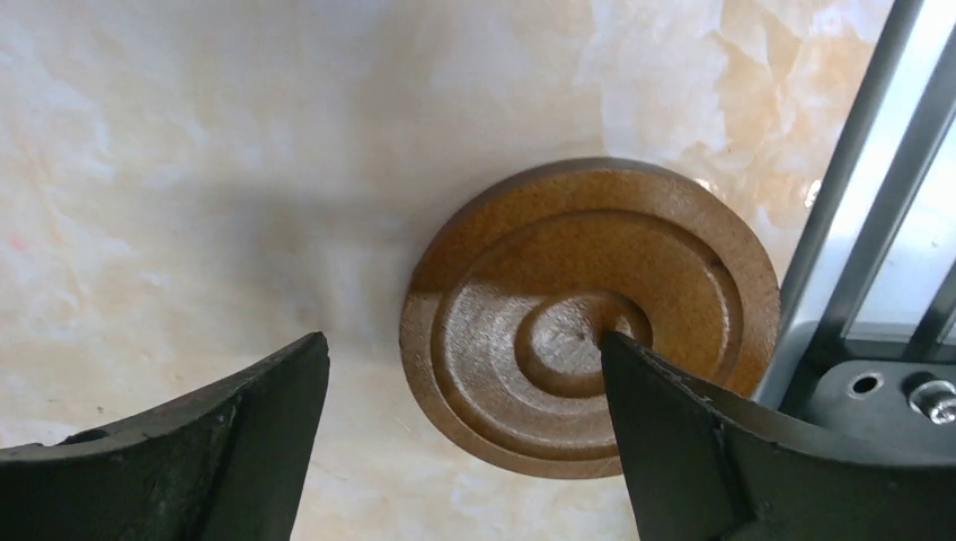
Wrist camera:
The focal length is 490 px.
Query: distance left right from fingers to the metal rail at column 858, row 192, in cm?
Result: 10.6 centimeters right
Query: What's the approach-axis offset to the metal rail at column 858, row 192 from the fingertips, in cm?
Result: Around 1.9 centimeters
